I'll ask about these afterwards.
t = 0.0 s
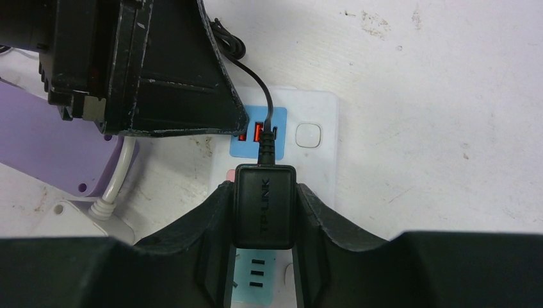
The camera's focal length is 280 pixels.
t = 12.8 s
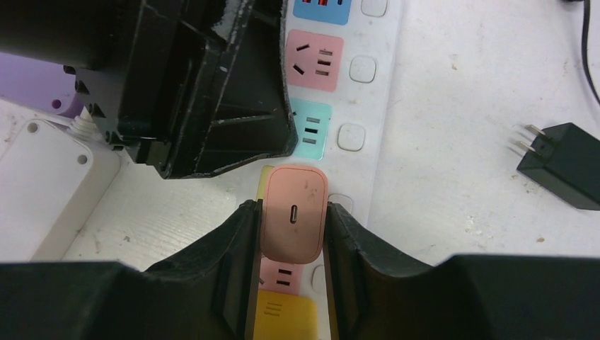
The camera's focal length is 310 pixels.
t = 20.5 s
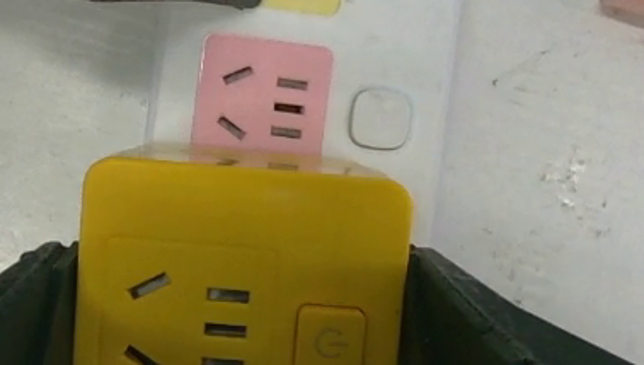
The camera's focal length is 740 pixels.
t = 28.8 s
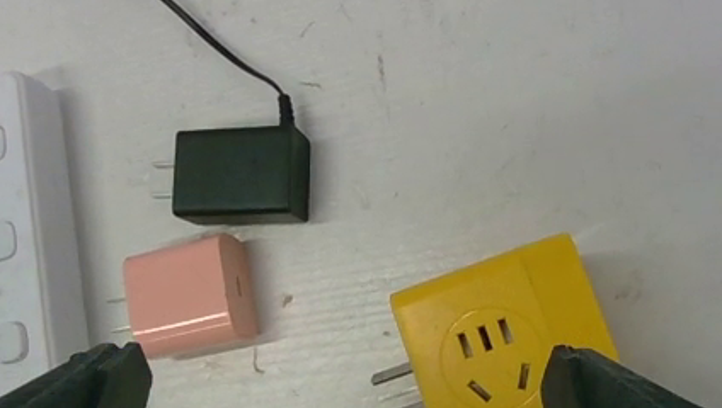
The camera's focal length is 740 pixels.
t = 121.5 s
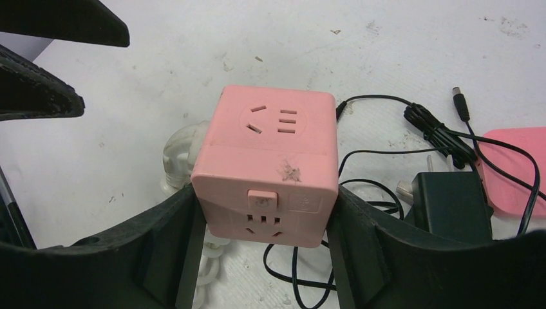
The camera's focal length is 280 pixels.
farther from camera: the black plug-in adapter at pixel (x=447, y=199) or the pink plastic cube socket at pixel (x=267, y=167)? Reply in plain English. Of the black plug-in adapter at pixel (x=447, y=199) and the pink plastic cube socket at pixel (x=267, y=167), the more remote from the camera is the black plug-in adapter.
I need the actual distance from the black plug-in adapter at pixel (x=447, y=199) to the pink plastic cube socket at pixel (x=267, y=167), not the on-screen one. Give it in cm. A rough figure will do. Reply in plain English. The estimated distance from the pink plastic cube socket at pixel (x=267, y=167) to the black plug-in adapter at pixel (x=447, y=199) is 12 cm.
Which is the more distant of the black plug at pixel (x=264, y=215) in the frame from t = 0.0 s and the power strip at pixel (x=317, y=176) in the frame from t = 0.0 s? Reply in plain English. Between the black plug at pixel (x=264, y=215) in the frame from t = 0.0 s and the power strip at pixel (x=317, y=176) in the frame from t = 0.0 s, the more distant from the lens is the power strip.
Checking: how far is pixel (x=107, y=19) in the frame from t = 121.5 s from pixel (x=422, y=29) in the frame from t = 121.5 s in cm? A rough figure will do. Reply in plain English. The estimated distance from pixel (x=422, y=29) in the frame from t = 121.5 s to pixel (x=107, y=19) in the frame from t = 121.5 s is 28 cm.
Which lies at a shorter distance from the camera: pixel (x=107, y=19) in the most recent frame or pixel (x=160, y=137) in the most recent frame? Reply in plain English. Between pixel (x=160, y=137) in the most recent frame and pixel (x=107, y=19) in the most recent frame, the nearer to the camera turns out to be pixel (x=107, y=19) in the most recent frame.
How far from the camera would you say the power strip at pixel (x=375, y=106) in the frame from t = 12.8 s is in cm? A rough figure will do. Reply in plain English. The scene depth at the power strip at pixel (x=375, y=106) in the frame from t = 12.8 s is 18 cm.
